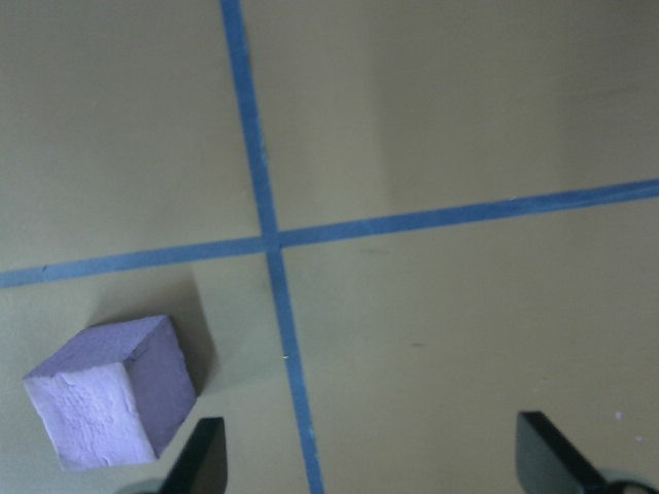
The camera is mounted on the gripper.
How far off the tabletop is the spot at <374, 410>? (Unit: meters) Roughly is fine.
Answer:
around 0.00 m
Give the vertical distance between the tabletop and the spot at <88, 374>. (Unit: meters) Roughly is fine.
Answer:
around 0.06 m
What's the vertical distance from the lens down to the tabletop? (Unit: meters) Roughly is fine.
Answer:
around 0.26 m
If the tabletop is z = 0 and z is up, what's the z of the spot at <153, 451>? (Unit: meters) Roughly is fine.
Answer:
around 0.06 m
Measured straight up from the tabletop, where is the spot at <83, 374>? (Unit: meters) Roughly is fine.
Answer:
around 0.06 m
